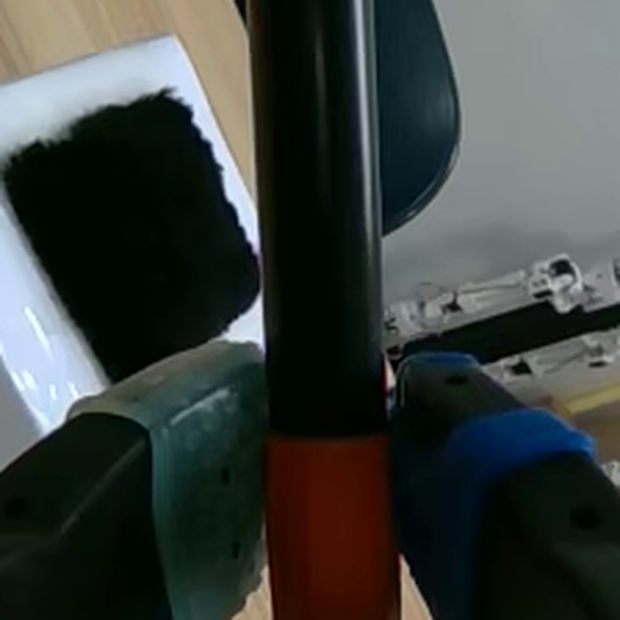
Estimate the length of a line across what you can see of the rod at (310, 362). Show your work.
True size ≈ 1.1 cm
Opposite edges: (266, 364), (380, 359)
Apparent size = √((380 − 266)² + (364 − 359)²) = 114 px
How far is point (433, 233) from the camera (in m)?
2.111
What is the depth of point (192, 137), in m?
0.349
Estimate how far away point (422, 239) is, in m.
2.129
